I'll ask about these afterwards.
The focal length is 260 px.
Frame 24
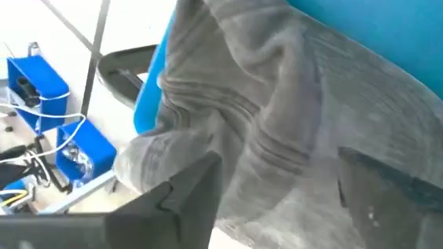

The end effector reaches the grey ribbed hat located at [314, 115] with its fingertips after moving 2.0 cm to the right, 1.0 cm up and 2.2 cm forward.
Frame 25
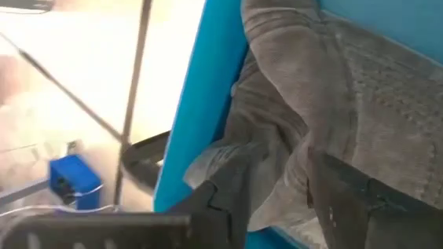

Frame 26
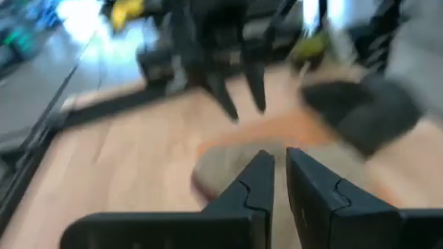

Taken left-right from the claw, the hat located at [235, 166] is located 3.2 cm to the left.
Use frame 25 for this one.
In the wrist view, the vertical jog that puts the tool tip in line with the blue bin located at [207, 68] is 2.6 cm up.
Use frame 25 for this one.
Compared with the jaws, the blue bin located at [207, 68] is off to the left.
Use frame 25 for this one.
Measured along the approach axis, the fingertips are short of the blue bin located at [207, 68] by 5.9 cm.
